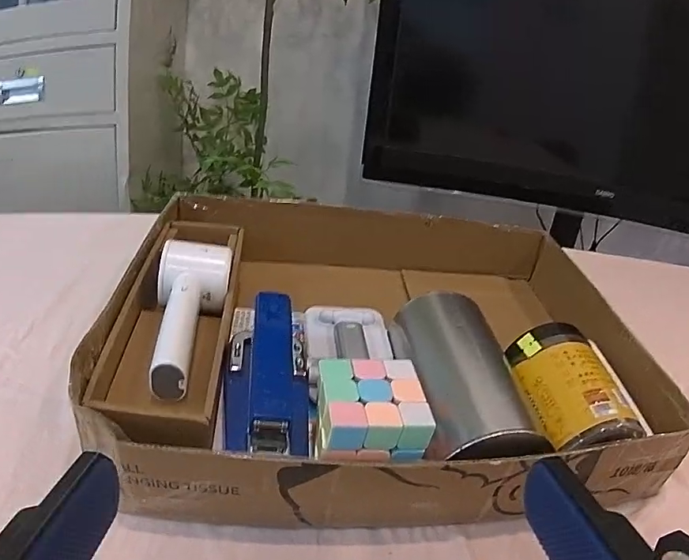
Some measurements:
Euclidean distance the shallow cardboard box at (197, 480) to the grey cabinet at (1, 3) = 0.812m
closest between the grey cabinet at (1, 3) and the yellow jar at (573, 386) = the yellow jar
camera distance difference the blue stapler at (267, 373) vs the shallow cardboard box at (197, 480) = 0.047m
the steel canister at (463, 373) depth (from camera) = 0.293m
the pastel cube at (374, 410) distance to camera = 0.246m
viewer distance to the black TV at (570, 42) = 0.787m
